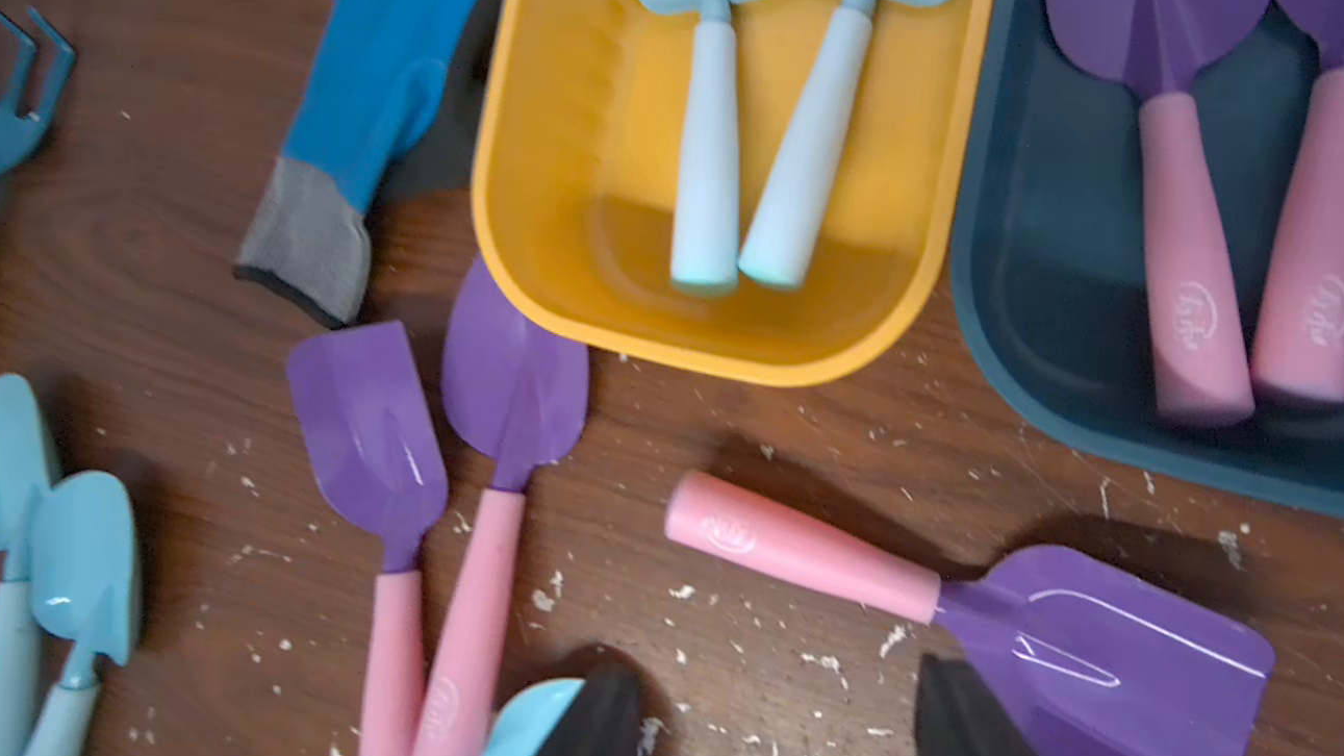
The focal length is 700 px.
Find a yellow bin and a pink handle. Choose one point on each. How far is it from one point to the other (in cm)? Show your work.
Yellow bin: pixel (587, 90), depth ≈ 29.2 cm
Pink handle: pixel (733, 524), depth ≈ 25.6 cm
Gap across the image ≈ 17.0 cm
Depth gap = 29.2 − 25.6 = 3.6 cm
Distance = √(gap across the image² + depth gap²) = √(17.0² + 3.6²) = 17.4 cm
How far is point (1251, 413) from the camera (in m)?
0.229
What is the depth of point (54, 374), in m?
0.395
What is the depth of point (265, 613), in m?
0.338
